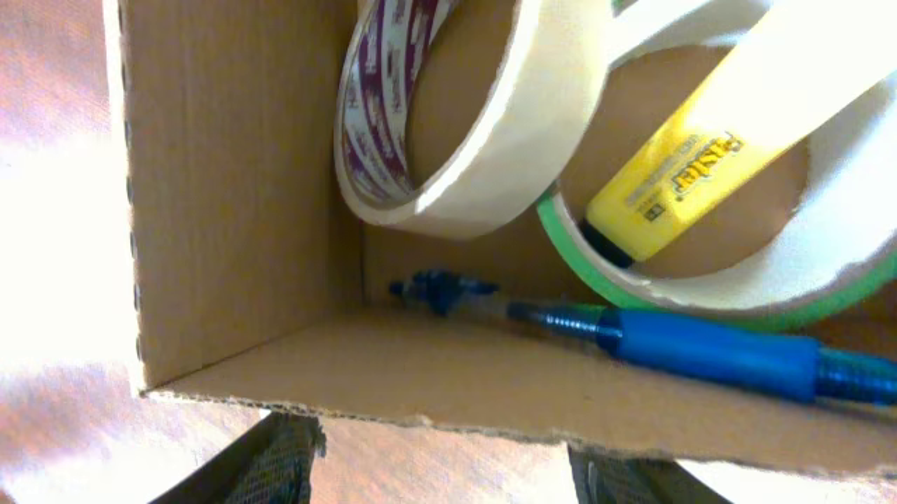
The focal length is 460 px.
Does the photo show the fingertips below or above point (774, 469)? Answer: Above.
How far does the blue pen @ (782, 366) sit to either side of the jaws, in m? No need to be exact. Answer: Right: 0.07m.
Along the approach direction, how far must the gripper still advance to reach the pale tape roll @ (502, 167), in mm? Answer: 25mm.
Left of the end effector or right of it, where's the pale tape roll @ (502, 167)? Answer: Right.
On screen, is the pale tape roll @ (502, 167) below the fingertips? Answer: No.
